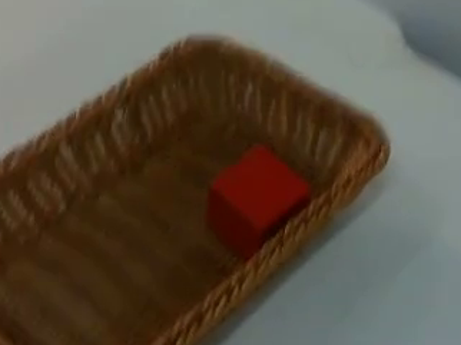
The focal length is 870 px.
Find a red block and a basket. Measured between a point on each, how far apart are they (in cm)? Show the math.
Red block: at (256, 193), depth ≈ 56.9 cm
Basket: at (72, 261), depth ≈ 59.8 cm
Offset in the image plane ≈ 13.4 cm
Depth offset = 59.8 − 56.9 = 2.9 cm
Straight-line distance = √(offset in the image plane² + depth offset²) = √(13.4² + 2.9²) = 13.7 cm
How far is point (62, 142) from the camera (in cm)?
60.9
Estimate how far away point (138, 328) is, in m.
0.566
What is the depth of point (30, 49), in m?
0.754
